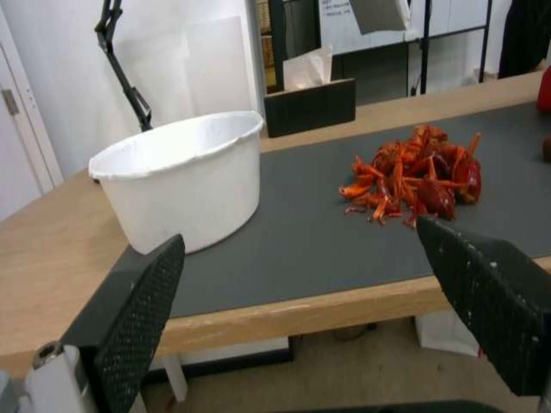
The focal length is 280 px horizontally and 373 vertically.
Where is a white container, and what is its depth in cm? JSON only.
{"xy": [184, 176], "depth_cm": 28.6}
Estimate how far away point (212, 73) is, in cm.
75.9
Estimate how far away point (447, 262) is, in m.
0.101
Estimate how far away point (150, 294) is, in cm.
8.5
